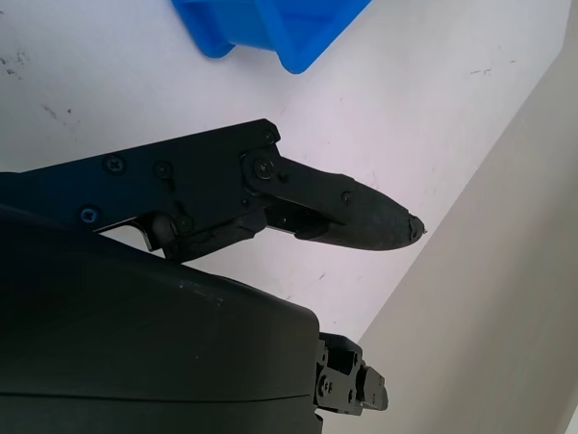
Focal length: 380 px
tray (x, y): x=277, y=23
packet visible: No
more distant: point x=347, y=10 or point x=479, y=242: Point x=479, y=242
